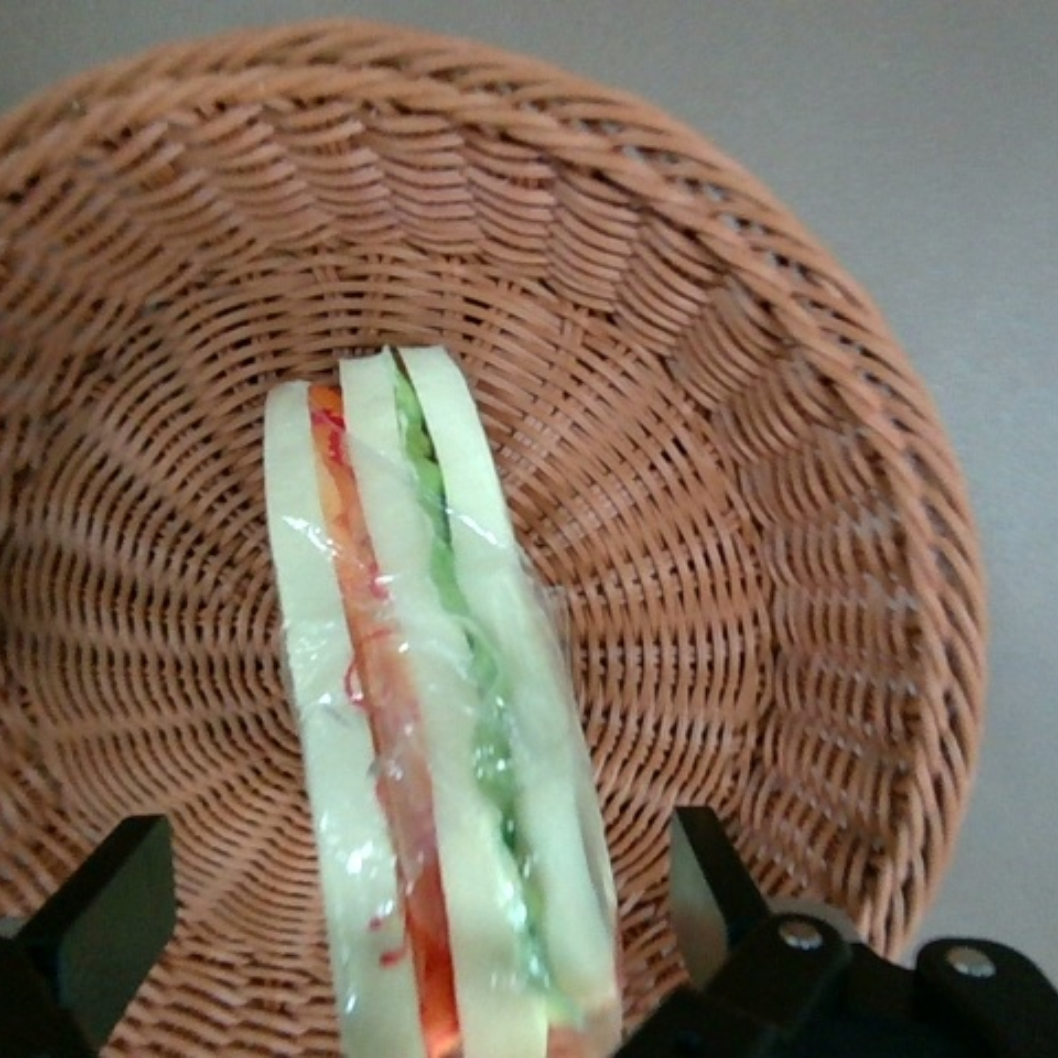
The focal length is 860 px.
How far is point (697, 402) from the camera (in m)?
0.222
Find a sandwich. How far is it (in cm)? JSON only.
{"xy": [452, 792], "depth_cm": 15.4}
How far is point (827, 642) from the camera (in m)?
0.218
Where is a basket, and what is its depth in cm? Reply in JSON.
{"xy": [212, 219], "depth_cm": 20.2}
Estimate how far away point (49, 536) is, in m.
0.233
